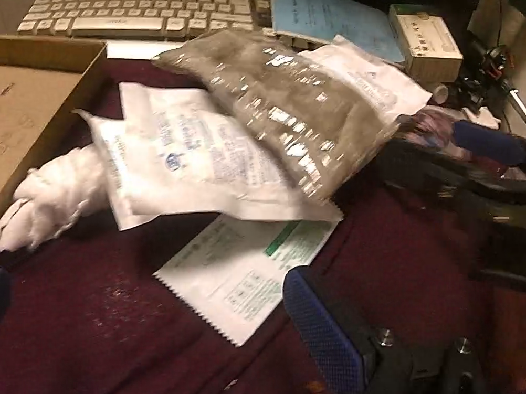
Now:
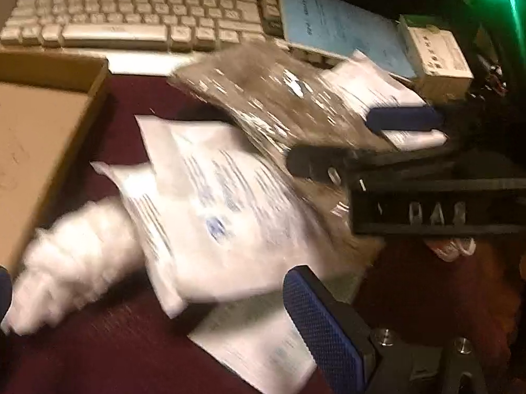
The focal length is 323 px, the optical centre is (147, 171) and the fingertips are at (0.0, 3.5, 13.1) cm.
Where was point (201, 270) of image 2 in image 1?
[152, 192]
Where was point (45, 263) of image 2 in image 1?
[30, 192]
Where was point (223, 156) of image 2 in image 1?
[191, 112]
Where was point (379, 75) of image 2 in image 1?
[359, 55]
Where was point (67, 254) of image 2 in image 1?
[48, 184]
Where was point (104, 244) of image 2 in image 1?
[80, 175]
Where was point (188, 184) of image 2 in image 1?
[154, 130]
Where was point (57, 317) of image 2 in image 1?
[36, 241]
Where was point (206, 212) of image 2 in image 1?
[165, 150]
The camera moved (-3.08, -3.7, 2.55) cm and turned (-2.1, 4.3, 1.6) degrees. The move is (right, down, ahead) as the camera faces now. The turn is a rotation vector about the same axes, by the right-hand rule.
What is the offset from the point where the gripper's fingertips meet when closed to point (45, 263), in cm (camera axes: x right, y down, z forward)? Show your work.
Match in image 1: (30, 192)
Lens distortion: small
Corrected for the turn = (30, 192) rotated by (2.1, -4.3, -1.6) degrees = (3, 184)
Parallax in y = 184 - 263 = -79 px
Pixels from centre = 184 - 171 = 13 px
Depth = (focal length * move down - pixels from centre * move ahead) / parallax = (323 * (-3.7) - 13 * 2.55) / (-79) = (-1195.1 - 33.15) / (-79) = -1228.25 / (-79) = 15.5 cm
Right of the camera ≈ -5.3 cm
Down from the camera ≈ 4.8 cm
Offset = (right, down, depth) - fingertips = (-5.3, 4.8, 15.5) - (0.0, 3.5, 13.1) = (-5.3, 1.3, 2.4) cm
Between the fingers? no
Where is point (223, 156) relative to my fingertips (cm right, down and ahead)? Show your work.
Match in image 1: (191, 112)
Lens distortion: small
Corrected for the turn = (191, 112) rotated by (2.1, -4.3, -1.6) degrees = (165, 99)
Parallax in x = 165 - 223 = -58 px
Pixels from centre = 165 - 147 = 18 px
Depth = (focal length * move right - pixels from centre * move ahead) / parallax = (323 * (-3.08) - 18 * 2.55) / (-58) = (-994.84 - 45.9) / (-58) = -1040.74 / (-58) = 17.9 cm
Right of the camera = (x - centre x) * depth / focal length = (223 - 147) * 17.9 / 323 = 4.2 cm
Down from the camera = (y - centre y) * depth / focal length = (156 - 171) * 17.9 / 323 = -0.8 cm
Offset = (right, down, depth) - fingertips = (4.2, -0.8, 17.9) - (0.0, 3.5, 13.1) = (4.2, -4.3, 4.8) cm
Between the fingers? no
